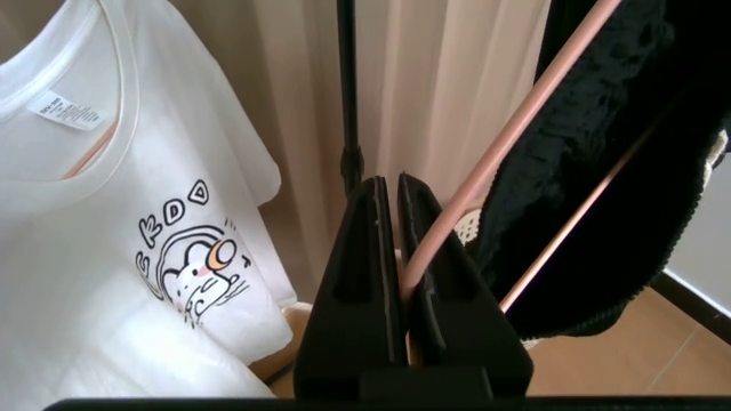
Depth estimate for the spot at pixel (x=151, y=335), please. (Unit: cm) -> It's 39.3 cm away.
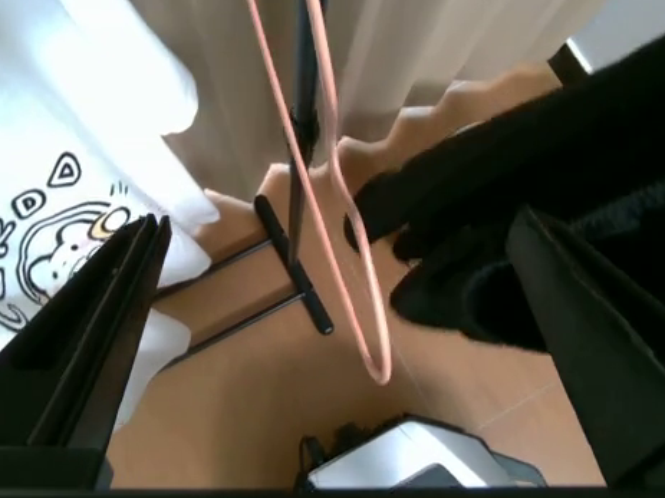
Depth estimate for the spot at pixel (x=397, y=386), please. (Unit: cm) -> It's 119.0 cm away.
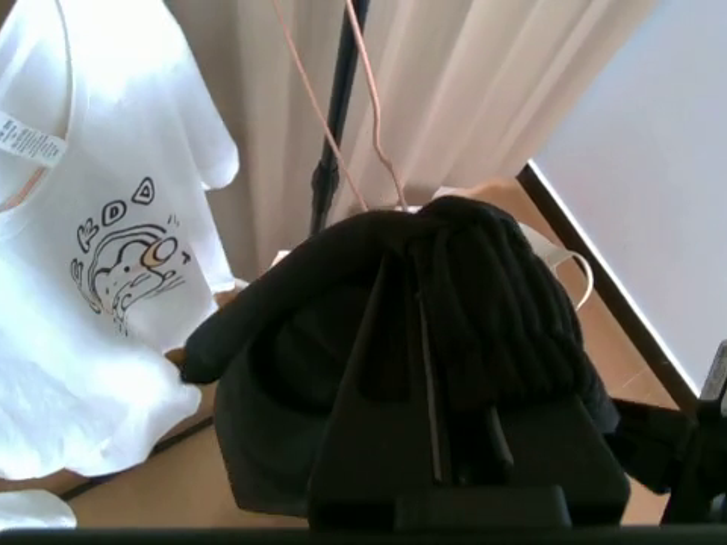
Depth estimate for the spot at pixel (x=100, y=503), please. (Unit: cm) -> It's 114.7 cm away.
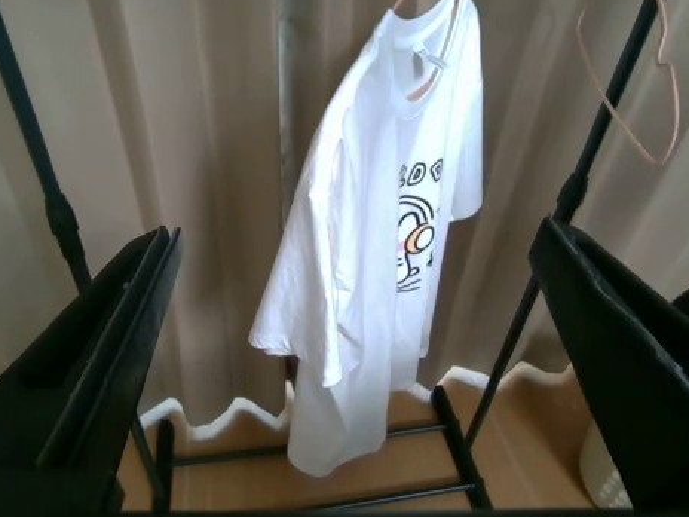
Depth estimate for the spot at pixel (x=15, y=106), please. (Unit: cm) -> It's 49.0 cm away.
